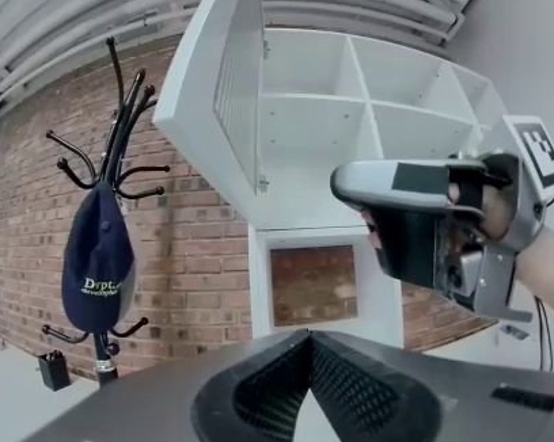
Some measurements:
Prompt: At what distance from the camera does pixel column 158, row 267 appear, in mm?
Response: 688 mm.

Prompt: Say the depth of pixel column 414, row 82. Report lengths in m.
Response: 0.655 m.

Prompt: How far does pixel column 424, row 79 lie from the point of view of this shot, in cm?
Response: 62.8 cm.

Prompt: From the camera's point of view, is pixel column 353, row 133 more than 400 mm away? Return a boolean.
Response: True

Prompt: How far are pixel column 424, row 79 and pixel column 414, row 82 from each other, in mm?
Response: 43 mm.

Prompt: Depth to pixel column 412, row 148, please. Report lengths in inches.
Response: 25.4 in.

